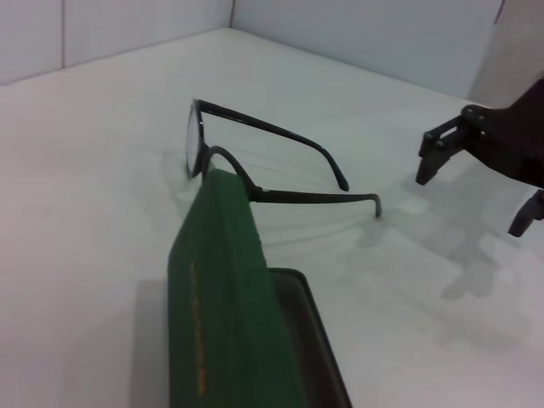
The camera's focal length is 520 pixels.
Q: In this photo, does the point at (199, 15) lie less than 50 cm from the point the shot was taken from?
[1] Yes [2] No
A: 2
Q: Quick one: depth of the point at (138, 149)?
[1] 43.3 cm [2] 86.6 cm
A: 1
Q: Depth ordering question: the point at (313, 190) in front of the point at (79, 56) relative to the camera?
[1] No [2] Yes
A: 2
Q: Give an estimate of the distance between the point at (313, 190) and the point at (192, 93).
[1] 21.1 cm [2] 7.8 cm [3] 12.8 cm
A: 1
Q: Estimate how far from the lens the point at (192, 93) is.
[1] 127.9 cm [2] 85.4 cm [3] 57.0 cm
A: 3
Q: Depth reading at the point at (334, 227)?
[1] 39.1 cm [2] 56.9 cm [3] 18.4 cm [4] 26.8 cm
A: 1
